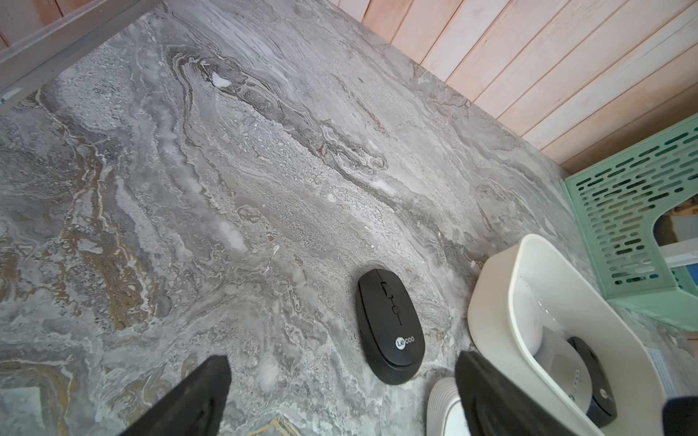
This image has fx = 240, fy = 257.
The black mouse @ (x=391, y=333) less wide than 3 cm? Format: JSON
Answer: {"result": false}
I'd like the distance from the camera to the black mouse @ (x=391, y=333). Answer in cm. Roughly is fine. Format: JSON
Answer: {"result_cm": 21}
